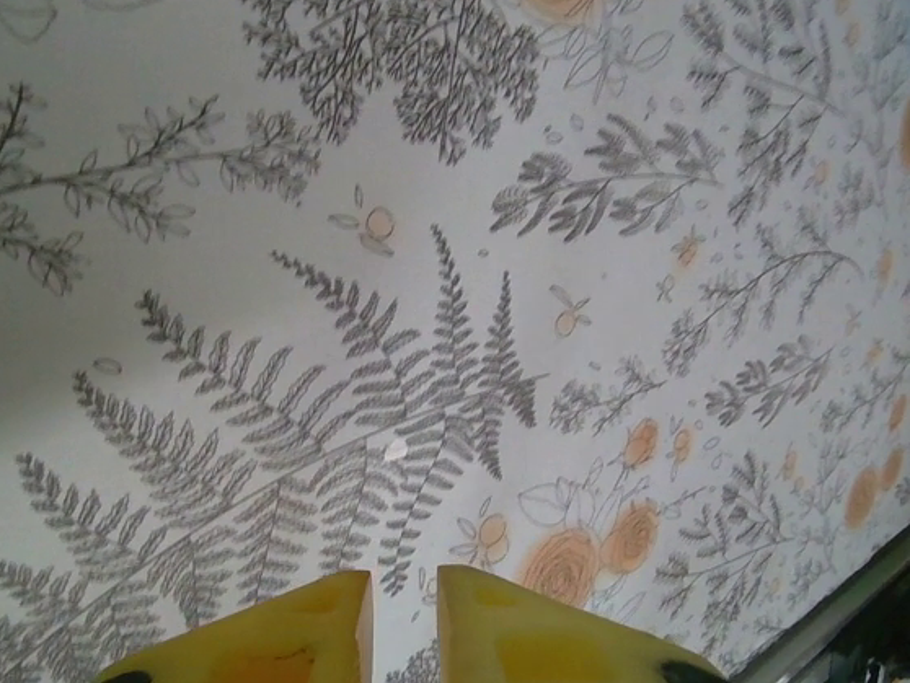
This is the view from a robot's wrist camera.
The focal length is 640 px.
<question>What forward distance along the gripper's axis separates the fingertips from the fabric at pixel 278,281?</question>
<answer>6.4 centimetres</answer>
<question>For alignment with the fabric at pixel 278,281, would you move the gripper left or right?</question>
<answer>left</answer>
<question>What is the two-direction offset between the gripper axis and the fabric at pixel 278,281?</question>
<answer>2.7 centimetres left, 2.8 centimetres up</answer>
